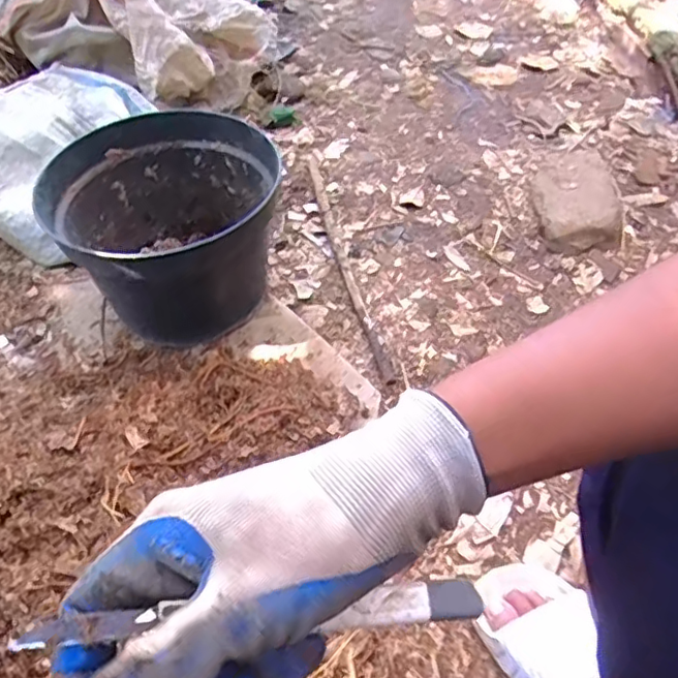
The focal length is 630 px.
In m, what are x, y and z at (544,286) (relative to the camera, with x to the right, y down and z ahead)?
(0.324, -0.082, 0.988)

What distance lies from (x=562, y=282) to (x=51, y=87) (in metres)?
0.913

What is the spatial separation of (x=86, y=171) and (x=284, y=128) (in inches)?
17.61

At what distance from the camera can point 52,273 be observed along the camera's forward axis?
1.005 metres

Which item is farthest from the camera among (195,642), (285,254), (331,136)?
(331,136)

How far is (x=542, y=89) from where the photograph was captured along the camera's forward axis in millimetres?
1322

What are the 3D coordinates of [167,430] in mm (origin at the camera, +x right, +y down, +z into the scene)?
(-210, 112, 770)

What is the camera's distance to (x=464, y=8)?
1.566 meters

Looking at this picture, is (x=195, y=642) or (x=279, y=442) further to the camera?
(x=279, y=442)

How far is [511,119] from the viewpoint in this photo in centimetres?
125.4

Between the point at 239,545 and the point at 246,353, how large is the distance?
698mm

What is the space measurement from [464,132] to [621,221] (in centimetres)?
37.1

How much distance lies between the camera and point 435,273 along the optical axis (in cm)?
99.3

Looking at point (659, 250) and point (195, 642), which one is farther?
point (659, 250)

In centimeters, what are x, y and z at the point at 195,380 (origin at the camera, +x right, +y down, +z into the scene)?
(-19.3, 5.6, 84.5)

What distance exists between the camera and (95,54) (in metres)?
1.130

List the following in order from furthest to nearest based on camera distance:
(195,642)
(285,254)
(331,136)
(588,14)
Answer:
(588,14) → (331,136) → (285,254) → (195,642)

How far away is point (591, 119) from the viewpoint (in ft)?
4.046

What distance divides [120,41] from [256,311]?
0.587 metres

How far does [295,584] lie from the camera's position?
0.656 feet

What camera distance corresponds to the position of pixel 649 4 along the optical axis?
1.384 metres

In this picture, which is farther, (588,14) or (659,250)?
(588,14)

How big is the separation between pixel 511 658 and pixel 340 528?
20.63 inches
